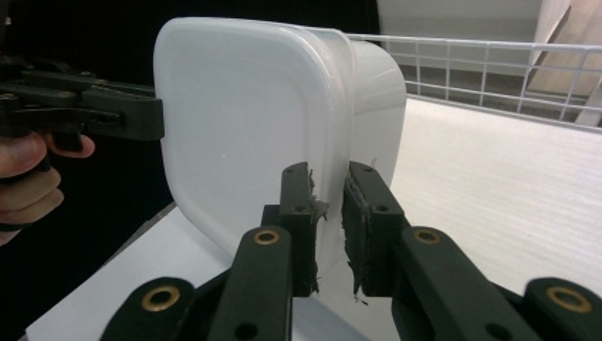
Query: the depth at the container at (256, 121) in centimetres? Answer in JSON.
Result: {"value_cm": 14.4}
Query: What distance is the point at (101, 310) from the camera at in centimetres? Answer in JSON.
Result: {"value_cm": 44.6}
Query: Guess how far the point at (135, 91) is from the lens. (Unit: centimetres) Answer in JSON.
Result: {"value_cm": 18.1}
